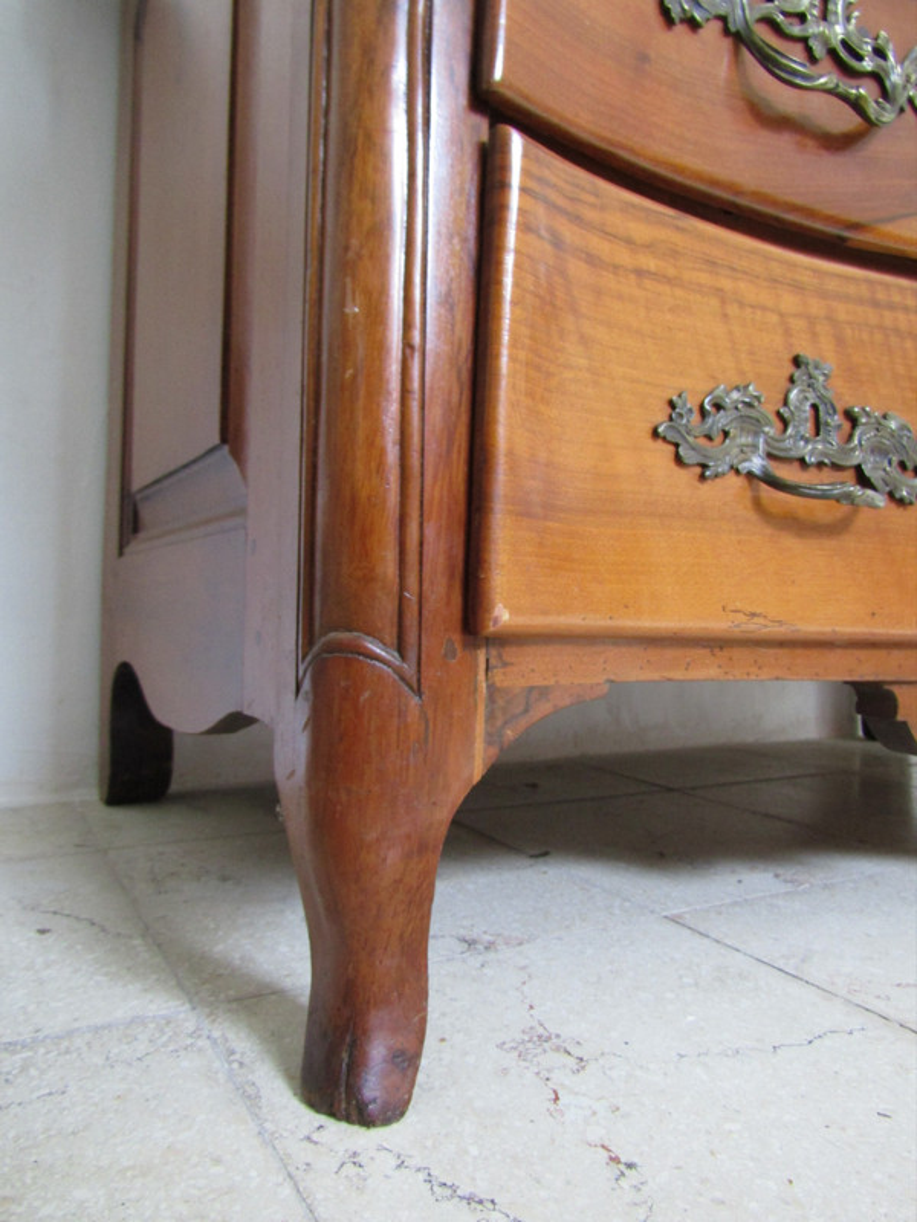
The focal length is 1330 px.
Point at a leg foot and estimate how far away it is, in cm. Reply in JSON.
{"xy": [366, 886], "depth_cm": 52.9}
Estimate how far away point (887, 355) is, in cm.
66.5
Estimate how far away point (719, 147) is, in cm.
61.0
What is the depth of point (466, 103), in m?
0.55
